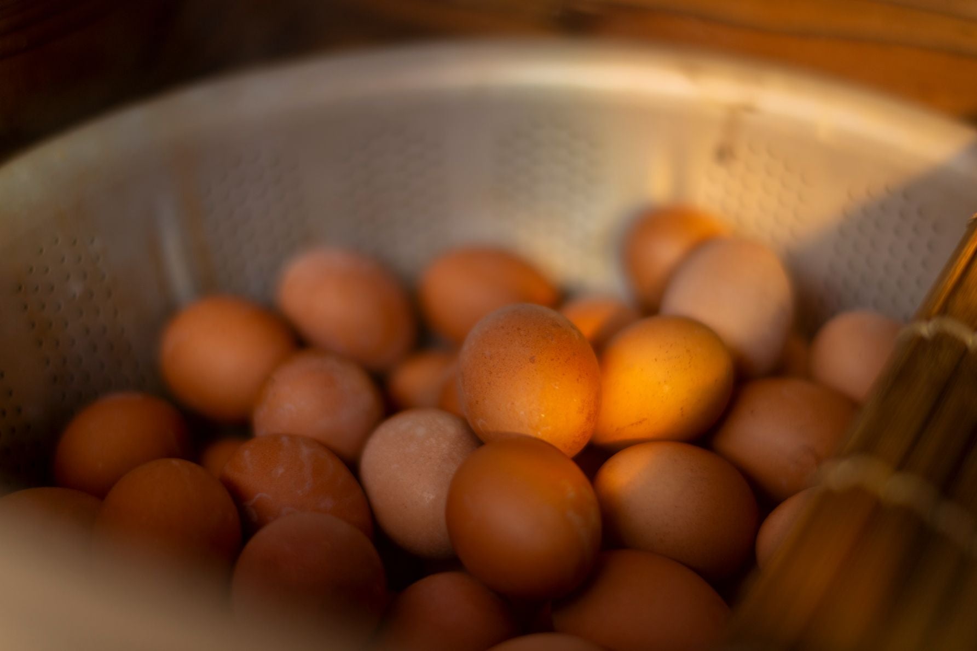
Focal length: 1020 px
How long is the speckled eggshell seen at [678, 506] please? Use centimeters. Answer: My estimate is 5.3 cm.
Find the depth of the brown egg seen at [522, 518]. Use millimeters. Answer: 288 mm or so.
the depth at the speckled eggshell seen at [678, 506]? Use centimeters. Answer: Roughly 32.5 cm from the viewpoint.
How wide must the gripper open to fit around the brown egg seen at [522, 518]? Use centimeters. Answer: I'd estimate 4.2 cm.
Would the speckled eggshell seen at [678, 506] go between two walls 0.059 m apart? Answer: yes
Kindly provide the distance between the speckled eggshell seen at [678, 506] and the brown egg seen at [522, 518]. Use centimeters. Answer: Around 6.2 cm, point to point.
